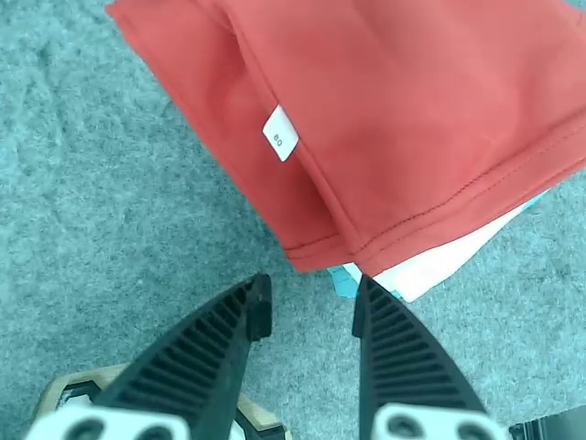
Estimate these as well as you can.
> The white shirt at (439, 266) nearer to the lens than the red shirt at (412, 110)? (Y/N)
N.
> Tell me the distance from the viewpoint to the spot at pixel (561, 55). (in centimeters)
~15.9 centimeters.
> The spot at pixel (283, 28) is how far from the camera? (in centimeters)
~14.7 centimeters.
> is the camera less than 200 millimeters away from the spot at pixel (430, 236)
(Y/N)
Y.
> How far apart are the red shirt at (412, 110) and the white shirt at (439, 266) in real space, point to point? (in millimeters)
~70 millimeters.
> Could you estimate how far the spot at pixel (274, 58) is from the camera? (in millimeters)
~149 millimeters.
